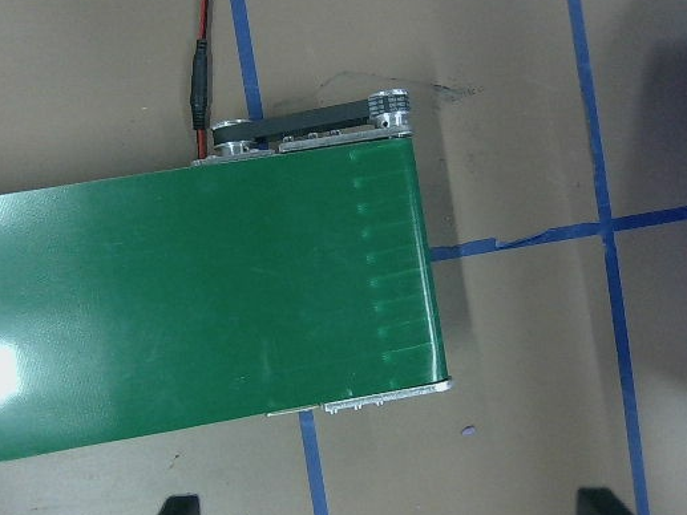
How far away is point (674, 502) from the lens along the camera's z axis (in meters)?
0.459

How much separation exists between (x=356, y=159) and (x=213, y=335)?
134 millimetres

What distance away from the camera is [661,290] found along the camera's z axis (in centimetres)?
45.5

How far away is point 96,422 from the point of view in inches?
13.85

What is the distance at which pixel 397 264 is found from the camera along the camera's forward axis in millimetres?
369

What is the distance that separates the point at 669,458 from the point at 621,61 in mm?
298

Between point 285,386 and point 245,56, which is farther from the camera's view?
point 245,56

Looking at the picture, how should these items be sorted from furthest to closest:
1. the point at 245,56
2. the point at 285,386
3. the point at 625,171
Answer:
the point at 625,171 > the point at 245,56 > the point at 285,386

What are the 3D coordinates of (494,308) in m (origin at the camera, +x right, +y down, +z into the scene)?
(0.110, 0.037, 0.443)

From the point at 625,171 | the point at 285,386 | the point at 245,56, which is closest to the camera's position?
the point at 285,386

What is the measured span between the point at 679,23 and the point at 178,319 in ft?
1.353

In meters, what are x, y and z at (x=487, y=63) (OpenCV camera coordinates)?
(0.102, -0.138, 0.440)

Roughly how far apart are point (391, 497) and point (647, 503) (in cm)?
19.6

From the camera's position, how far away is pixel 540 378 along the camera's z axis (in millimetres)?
448

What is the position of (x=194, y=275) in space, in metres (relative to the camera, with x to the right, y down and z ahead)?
(-0.087, 0.011, 0.359)

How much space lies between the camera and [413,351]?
1.209ft

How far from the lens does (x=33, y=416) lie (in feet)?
1.145

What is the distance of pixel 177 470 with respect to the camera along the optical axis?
0.424 metres

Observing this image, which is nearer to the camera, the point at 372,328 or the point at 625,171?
the point at 372,328

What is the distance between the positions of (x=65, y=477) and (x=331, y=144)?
0.290 metres

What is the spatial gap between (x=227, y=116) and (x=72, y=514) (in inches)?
11.61

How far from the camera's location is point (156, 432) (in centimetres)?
35.4

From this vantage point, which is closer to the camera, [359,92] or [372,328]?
[372,328]
